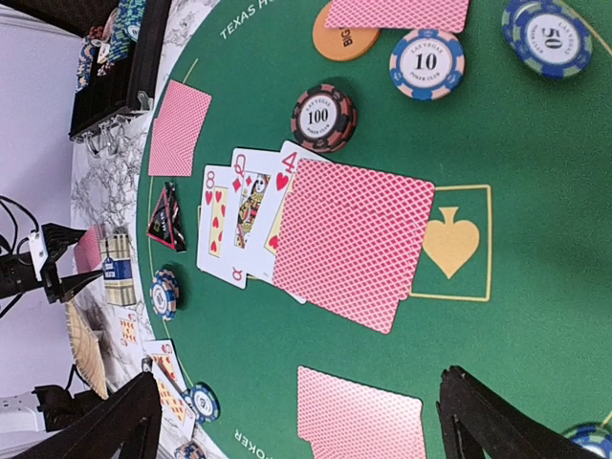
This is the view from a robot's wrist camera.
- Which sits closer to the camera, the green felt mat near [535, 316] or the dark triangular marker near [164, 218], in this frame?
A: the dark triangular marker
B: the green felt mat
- B
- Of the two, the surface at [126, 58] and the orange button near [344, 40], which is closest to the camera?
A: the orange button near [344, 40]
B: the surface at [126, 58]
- A
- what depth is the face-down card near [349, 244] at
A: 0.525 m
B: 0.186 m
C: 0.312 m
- B
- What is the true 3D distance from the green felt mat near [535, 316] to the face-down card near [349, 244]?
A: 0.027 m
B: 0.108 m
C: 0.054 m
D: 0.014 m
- B
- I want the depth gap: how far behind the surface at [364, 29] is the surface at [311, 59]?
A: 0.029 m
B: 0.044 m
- A
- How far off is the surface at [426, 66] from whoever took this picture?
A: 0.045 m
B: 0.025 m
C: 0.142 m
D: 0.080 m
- C
